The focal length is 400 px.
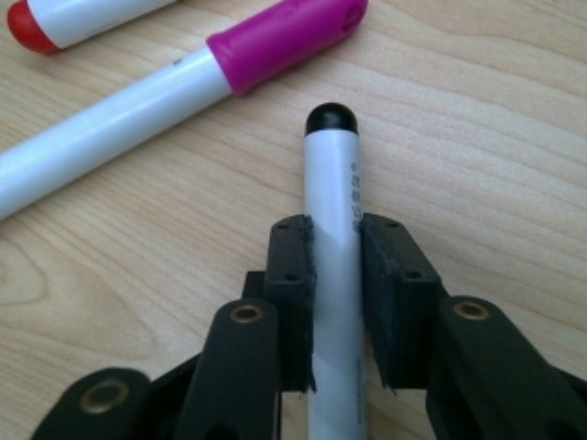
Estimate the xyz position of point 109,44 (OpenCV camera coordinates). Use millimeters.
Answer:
(-58, -56, 127)

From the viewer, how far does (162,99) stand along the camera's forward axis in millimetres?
110

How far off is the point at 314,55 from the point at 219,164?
45 mm

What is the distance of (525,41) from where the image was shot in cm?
12.1

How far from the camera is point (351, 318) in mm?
84

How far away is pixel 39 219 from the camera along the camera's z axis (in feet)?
0.39

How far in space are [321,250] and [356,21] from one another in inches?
2.86

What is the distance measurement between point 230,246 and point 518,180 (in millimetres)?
85

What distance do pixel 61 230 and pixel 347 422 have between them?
0.10m

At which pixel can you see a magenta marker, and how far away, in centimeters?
(140, 101), 11.1 centimeters

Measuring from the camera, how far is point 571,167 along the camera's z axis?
0.11 meters

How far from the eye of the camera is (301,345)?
71mm

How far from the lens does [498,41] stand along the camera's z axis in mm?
121

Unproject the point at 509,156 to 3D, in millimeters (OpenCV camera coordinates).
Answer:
(63, -19, 115)

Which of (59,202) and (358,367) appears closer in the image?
(358,367)

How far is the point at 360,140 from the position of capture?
0.388 ft

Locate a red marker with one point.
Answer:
[68, 19]

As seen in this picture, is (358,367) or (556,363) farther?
(556,363)
